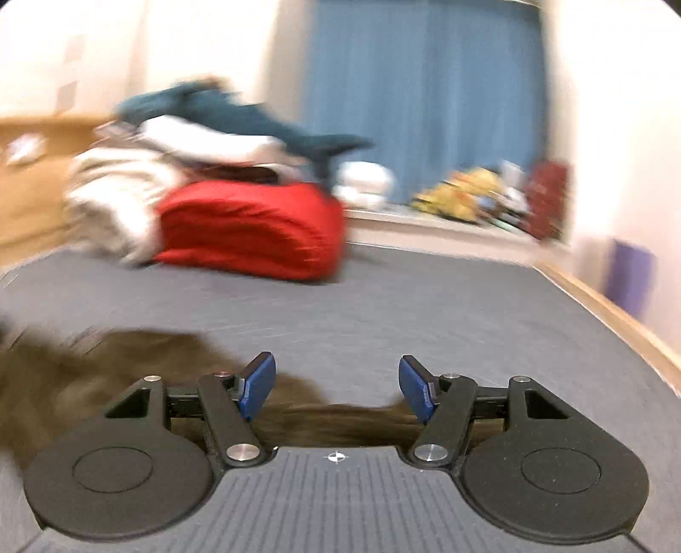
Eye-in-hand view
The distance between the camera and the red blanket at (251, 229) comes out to 85.6 cm.
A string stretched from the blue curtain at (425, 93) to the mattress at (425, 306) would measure 162.4 cm.
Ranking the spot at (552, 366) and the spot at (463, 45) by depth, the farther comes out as the spot at (463, 45).
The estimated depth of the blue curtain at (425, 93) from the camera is 170.8 cm.
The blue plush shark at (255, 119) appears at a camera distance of 101.5 cm.
